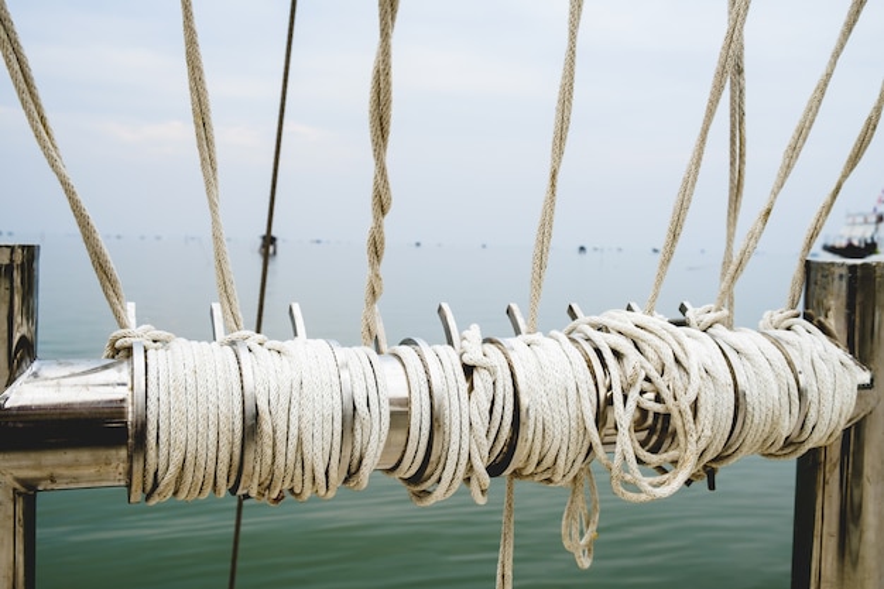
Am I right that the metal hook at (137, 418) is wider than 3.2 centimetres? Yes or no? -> no
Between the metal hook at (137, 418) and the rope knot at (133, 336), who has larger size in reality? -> the metal hook
